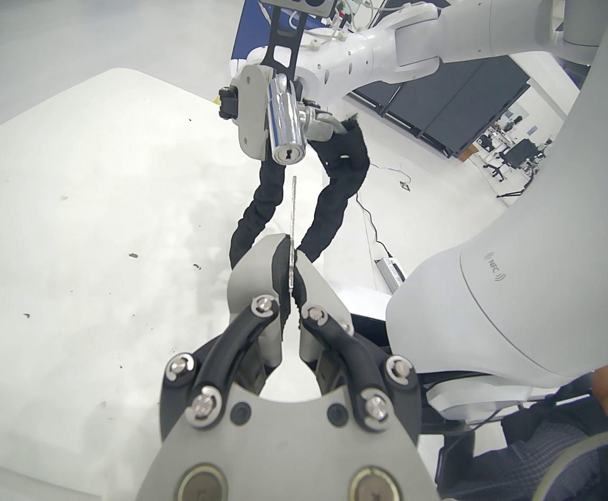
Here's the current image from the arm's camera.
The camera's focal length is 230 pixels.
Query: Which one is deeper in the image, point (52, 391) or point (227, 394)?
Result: The farther one is point (52, 391).
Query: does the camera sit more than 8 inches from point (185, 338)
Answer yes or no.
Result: Yes.
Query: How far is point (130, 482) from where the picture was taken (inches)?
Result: Roughly 7.1 inches from the viewpoint.
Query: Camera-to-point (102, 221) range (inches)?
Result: Around 12.0 inches.
